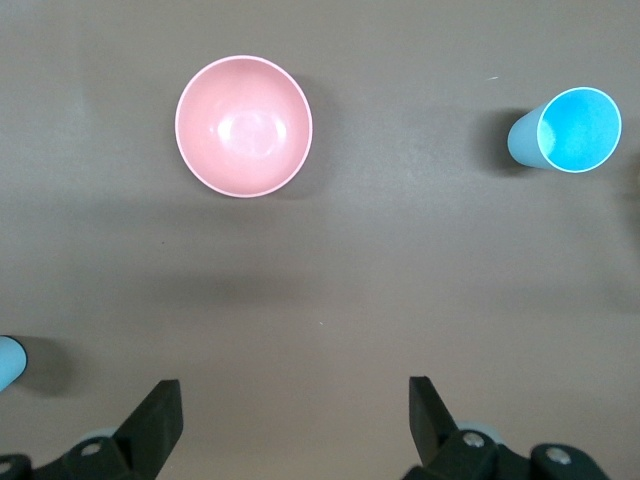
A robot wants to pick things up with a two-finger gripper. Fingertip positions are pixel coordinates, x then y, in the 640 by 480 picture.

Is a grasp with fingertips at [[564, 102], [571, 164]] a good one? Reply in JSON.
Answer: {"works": false, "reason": "too_narrow"}

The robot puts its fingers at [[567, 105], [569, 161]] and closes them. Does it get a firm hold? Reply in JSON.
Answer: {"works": false, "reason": "too_narrow"}

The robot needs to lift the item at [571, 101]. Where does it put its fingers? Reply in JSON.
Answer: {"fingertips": [[554, 88], [566, 180]]}

